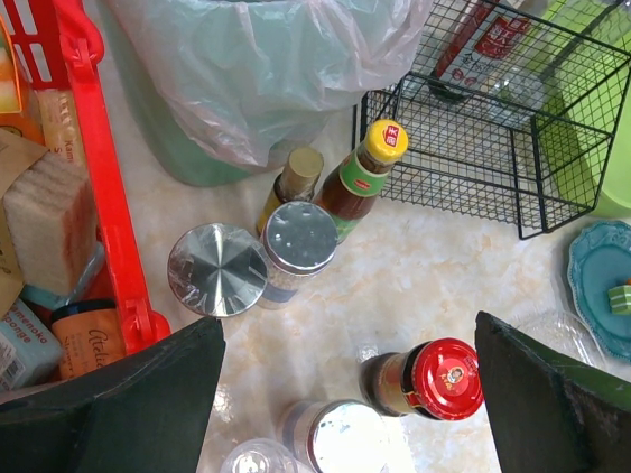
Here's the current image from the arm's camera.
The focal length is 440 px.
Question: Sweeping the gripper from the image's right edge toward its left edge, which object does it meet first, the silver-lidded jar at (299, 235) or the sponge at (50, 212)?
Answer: The silver-lidded jar.

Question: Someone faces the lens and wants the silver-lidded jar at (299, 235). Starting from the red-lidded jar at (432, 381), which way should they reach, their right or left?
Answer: Right.

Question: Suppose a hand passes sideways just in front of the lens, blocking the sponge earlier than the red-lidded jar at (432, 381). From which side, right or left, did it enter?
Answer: Left.

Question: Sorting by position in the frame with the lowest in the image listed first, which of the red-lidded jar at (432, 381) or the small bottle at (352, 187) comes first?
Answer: The red-lidded jar.

